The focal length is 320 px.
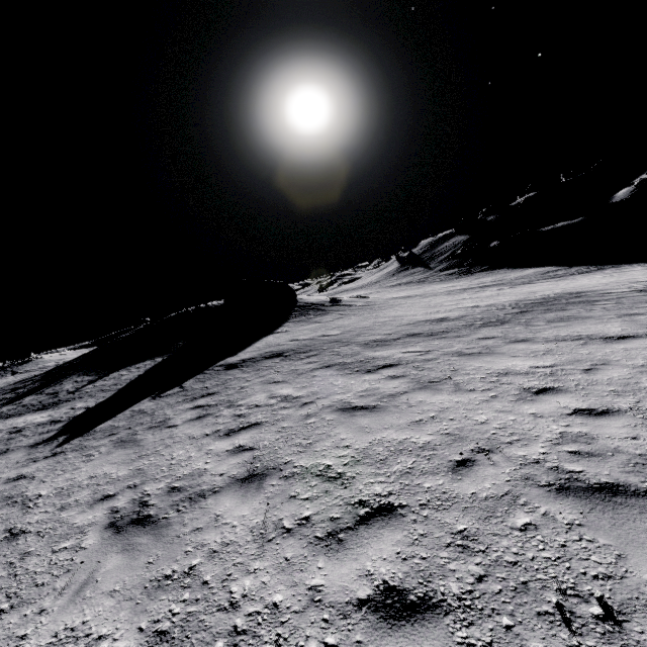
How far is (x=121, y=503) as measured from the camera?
17.2 feet

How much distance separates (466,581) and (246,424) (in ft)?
18.0

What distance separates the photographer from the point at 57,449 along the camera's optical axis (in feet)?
29.5

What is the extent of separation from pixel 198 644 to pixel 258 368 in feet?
33.5

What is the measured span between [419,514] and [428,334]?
966 cm

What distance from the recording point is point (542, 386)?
602cm

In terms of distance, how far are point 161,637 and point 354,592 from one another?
1753 millimetres

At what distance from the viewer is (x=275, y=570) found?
327cm

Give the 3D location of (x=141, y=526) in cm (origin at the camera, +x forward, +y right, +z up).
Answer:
(454, -256, -284)

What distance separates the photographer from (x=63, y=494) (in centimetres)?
607

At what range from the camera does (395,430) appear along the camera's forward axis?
18.0 feet

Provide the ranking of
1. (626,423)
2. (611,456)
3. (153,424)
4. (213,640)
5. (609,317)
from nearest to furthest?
(213,640) → (611,456) → (626,423) → (153,424) → (609,317)

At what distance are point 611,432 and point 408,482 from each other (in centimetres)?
277

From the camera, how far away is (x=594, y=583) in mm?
2480

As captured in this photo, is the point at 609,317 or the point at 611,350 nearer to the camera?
the point at 611,350

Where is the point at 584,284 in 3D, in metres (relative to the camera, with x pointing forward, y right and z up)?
(19.98, 16.14, 2.40)

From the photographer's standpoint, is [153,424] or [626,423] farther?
[153,424]

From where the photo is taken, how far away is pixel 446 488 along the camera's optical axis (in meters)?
3.83

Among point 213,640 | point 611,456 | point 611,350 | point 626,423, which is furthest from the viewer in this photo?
point 611,350

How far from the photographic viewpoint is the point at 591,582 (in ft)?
8.18

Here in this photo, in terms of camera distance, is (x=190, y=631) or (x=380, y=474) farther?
(x=380, y=474)

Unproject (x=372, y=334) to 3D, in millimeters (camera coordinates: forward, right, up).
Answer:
(14750, 2236, -484)

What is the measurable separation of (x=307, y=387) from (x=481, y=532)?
612cm
